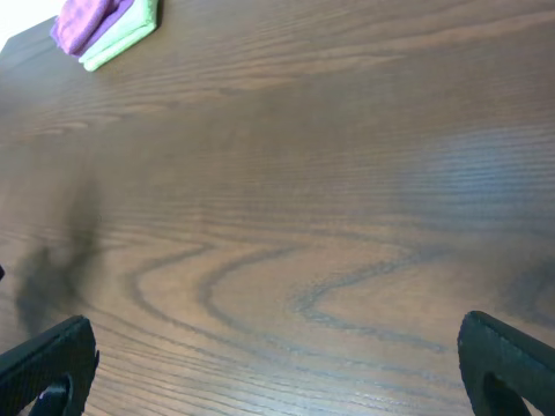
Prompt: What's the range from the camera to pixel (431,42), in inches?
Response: 12.8

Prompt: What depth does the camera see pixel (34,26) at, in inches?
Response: 33.9

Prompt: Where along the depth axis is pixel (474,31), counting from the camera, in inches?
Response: 12.2

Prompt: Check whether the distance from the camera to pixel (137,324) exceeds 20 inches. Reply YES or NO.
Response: NO

